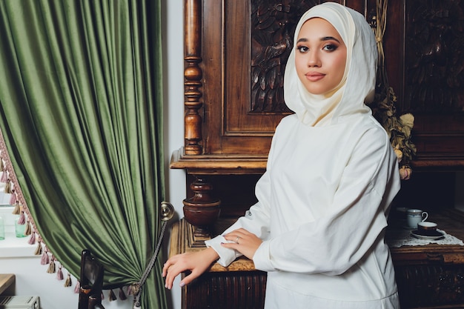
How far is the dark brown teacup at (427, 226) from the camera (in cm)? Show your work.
Opposite edges: (417, 225), (437, 225)
Real size ≈ 7.2 cm
Size in the image = 437 - 417 = 20 px
Focal length ≈ 500 px
Depth = focal length · real size / size in the image = 500 · 7.2 / 20 = 180.0 cm
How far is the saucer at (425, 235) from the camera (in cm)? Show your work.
Opposite edges: (411, 234), (444, 235)
Real size ≈ 12.0 cm
Size in the image = √((444 - 411)² + (235 - 234)²) = 33 px
Depth = focal length · real size / size in the image = 500 · 12.0 / 33 = 181.8 cm
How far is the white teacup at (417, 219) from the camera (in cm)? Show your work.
Opposite edges: (406, 215), (428, 215)
Real size ≈ 8.6 cm
Size in the image = 428 - 406 = 22 px
Depth = focal length · real size / size in the image = 500 · 8.6 / 22 = 195.5 cm
